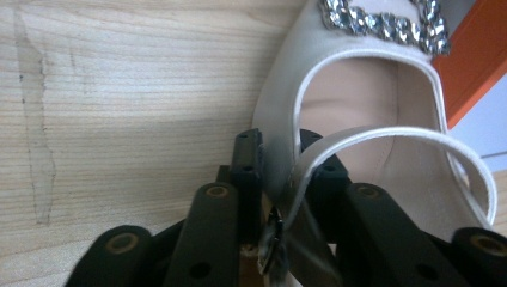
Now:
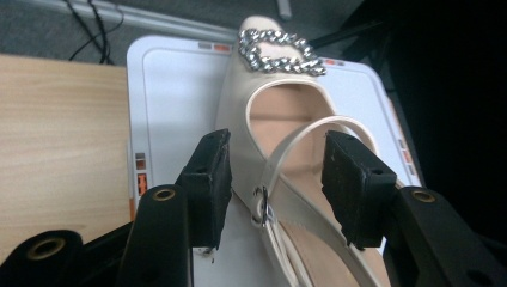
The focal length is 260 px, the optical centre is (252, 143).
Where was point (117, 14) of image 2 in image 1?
out of view
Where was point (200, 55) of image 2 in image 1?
out of view
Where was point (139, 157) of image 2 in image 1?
out of view
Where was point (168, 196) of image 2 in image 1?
on the gripper
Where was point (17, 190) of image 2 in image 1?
out of view
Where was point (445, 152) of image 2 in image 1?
out of view
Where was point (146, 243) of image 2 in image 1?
on the gripper
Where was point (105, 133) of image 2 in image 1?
out of view
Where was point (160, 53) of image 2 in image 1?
out of view
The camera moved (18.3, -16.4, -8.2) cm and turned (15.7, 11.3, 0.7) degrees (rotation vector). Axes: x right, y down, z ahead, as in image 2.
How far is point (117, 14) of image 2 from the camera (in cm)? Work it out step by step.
Match in image 1: out of view, so can't triangulate
Depth by eye ≈ 103.4 cm
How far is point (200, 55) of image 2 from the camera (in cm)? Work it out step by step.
Match in image 1: out of view, so can't triangulate
Depth by eye ≈ 18.8 cm
